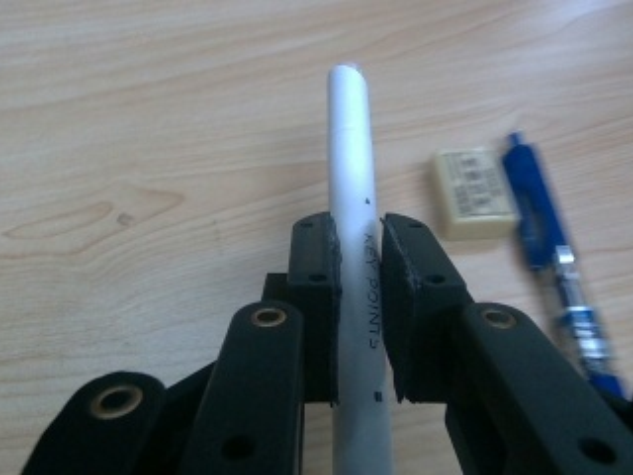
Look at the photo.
The small pale eraser near [471, 183] measures 25 millimeters across.
In this image, the depth of the blue pen near [548, 250] is roughly 140 millimeters.
